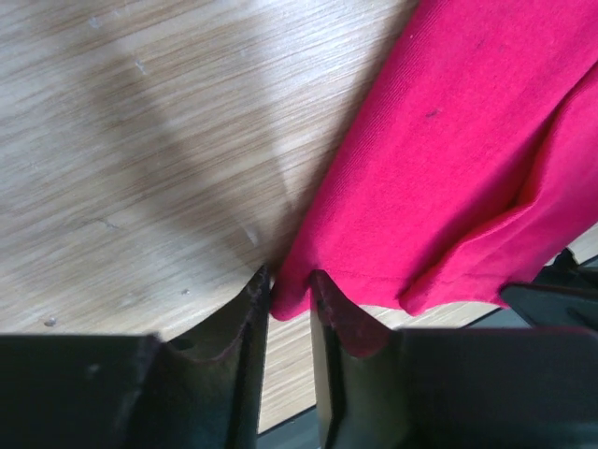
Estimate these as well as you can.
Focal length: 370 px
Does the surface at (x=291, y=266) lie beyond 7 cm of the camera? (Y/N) Y
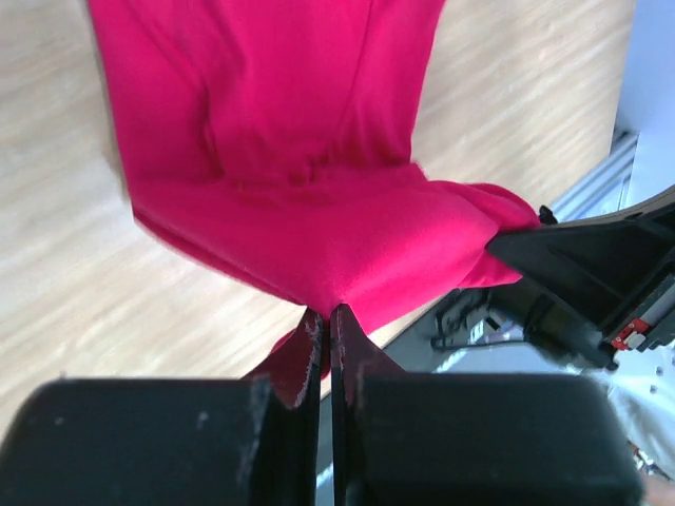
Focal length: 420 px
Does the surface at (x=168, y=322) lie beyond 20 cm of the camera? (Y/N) Y
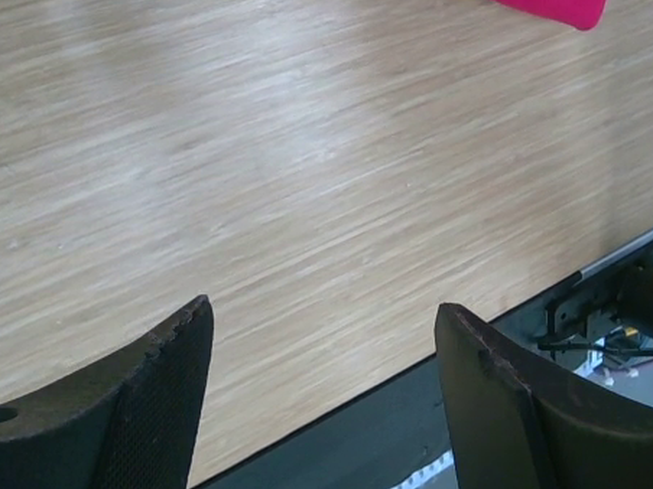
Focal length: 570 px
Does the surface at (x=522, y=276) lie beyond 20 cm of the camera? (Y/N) Y
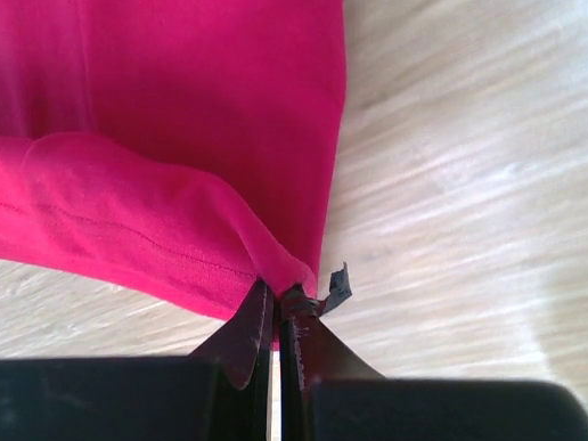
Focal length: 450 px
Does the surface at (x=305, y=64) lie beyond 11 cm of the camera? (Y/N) Y
